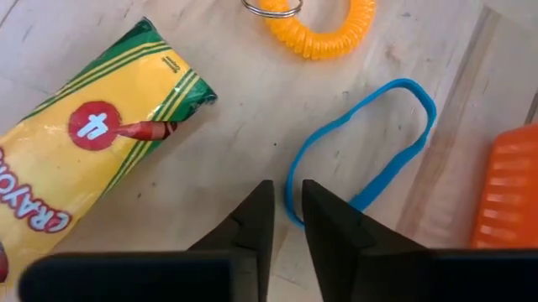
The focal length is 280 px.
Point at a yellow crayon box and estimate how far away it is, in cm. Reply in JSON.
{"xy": [92, 159], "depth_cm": 8.1}
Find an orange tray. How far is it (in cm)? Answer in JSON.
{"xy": [509, 193], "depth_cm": 11.0}
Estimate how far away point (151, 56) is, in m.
0.086
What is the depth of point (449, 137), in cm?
12.6
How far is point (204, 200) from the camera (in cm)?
10.7
